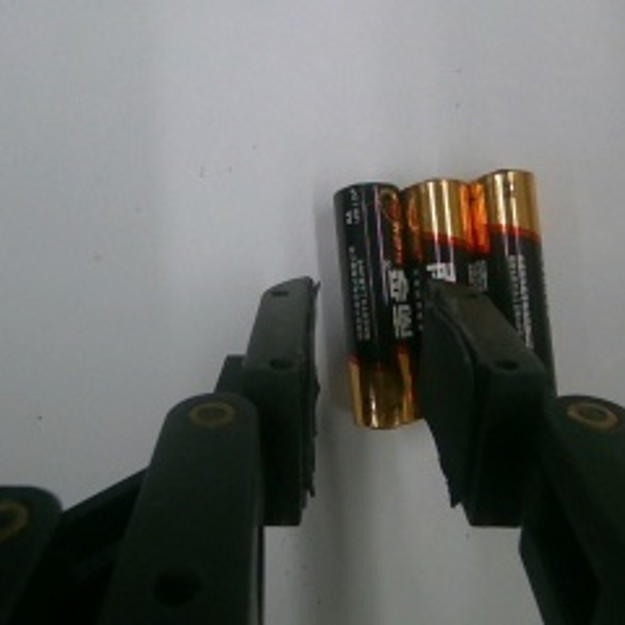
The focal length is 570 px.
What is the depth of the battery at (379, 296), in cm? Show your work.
Actual size ≈ 5.0 cm
Edge pixels: (370, 182), (391, 426)
Apparent size = √((391 - 370)² + (426 - 182)²) = 245 px
Depth = focal length · actual size / apparent size = 570 · 5.0 / 245 = 11.6 cm
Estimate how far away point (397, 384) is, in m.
0.101
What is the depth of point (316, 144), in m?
0.128
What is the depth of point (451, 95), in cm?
12.9
